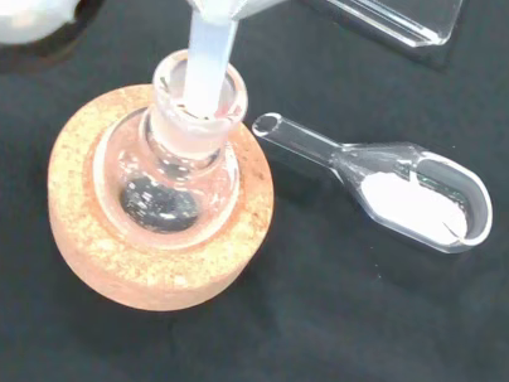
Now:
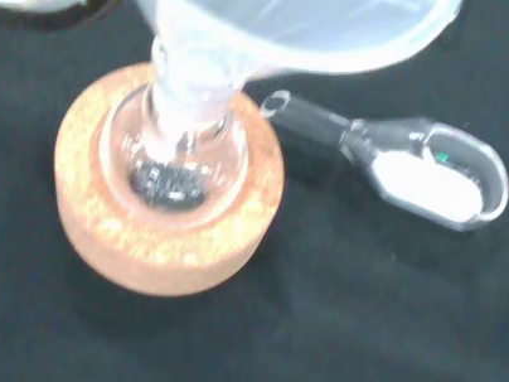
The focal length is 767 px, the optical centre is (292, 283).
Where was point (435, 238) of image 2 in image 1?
[420, 259]
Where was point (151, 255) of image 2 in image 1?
[142, 276]
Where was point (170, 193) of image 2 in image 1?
[162, 214]
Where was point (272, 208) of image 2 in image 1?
[262, 232]
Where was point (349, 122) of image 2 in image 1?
[339, 146]
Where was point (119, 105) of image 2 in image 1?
[114, 127]
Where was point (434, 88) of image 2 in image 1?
[424, 109]
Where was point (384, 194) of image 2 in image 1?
[372, 215]
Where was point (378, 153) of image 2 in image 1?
[367, 174]
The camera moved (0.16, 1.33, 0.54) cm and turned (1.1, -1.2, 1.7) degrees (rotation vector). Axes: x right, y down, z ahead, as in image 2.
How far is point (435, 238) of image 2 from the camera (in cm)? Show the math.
In image 1: (420, 259)
Lens distortion: small
Corrected for the turn = (420, 259) rotated by (-1.1, 1.2, -1.7) degrees = (436, 270)
Shift in y = 270 - 238 = 32 px
Pixels from centre = 270 - 283 = -13 px
Depth = (focal length * move down - pixels from centre * move ahead) / shift = (767 * 1.33 - (-13) * 0.54) / 32 = (1020.11 - (-7.02)) / 32 = 1027.13 / 32 = 32.1 cm
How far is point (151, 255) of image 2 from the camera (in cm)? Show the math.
In image 1: (142, 276)
Lens distortion: small
Corrected for the turn = (142, 276) rotated by (-1.1, 1.2, -1.7) degrees = (159, 295)
Shift in y = 295 - 255 = 40 px
Pixels from centre = 295 - 283 = 12 px
Depth = (focal length * move down - pixels from centre * move ahead) / shift = (767 * 1.33 - 12 * 0.54) / 40 = (1020.11 - 6.48) / 40 = 1013.63 / 40 = 25.3 cm
